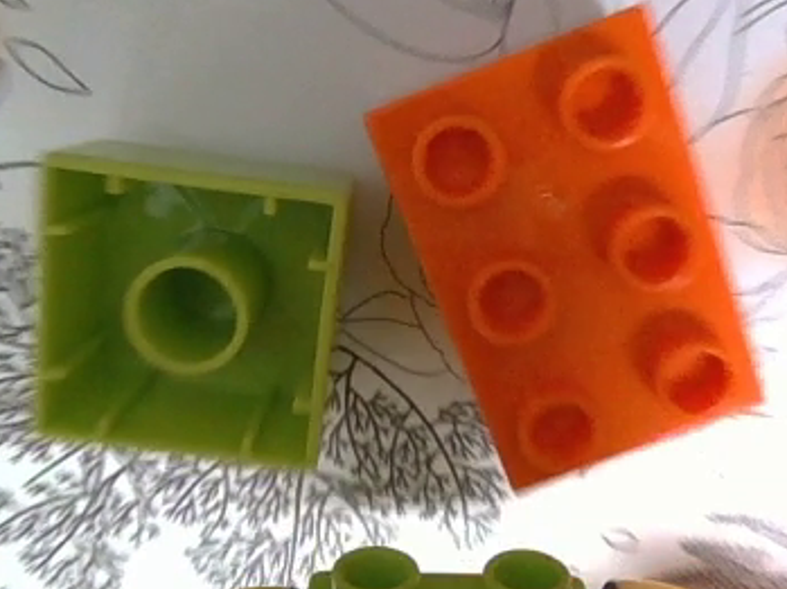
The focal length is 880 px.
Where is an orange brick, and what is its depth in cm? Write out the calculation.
Position in the image: (573, 274)
Opposite edges: (502, 57), (644, 445)
Size in the image = √((644 - 502)² + (445 - 57)²) = 413 px
True size ≈ 4.6 cm
Distance = focal length × true size / size in the image = 880 × 4.6 / 413 = 9.8 cm
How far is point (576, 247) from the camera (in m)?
0.10
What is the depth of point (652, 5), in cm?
10.8
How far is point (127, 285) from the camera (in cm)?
10.1
